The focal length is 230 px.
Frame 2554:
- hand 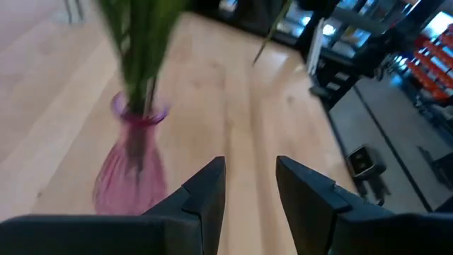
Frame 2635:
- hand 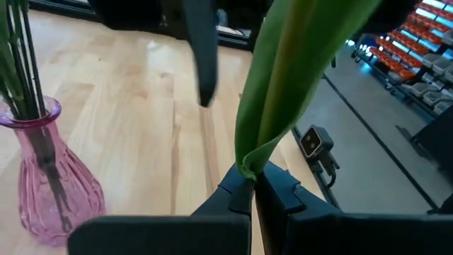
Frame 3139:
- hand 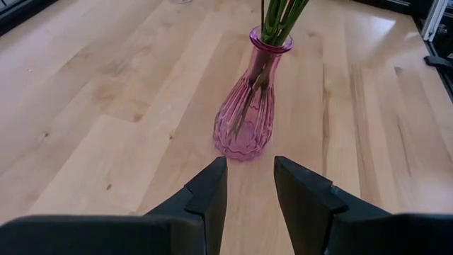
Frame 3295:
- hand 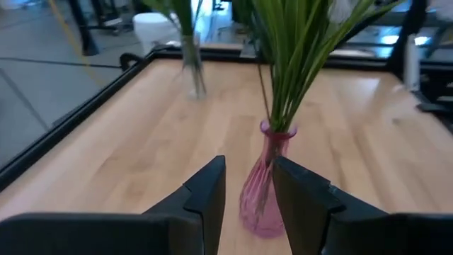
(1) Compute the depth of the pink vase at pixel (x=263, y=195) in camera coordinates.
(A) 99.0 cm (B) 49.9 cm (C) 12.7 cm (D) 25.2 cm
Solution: D
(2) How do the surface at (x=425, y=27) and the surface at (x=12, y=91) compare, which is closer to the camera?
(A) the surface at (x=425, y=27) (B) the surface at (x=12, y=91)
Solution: A
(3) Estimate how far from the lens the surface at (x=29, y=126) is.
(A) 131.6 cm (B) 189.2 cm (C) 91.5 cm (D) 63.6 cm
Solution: B
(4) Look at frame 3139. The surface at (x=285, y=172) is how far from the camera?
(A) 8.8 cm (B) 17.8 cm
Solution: A
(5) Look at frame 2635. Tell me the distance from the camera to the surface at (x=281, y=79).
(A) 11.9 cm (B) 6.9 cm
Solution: B
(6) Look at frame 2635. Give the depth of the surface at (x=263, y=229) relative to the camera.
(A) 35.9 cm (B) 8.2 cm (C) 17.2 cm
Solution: B
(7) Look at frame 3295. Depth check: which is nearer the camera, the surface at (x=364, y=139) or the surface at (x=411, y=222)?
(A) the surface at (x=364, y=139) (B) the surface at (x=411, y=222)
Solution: B
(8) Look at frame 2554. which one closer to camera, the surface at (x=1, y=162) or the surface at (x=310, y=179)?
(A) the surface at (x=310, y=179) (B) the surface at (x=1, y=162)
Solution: A
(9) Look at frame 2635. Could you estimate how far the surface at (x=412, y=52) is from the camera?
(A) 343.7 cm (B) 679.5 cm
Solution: A
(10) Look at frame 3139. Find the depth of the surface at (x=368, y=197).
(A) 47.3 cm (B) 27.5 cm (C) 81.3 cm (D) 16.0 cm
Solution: B
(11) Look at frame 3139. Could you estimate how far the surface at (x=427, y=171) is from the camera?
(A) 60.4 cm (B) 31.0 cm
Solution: B
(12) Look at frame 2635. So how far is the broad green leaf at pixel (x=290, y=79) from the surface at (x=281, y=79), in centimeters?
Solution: 0.3 cm
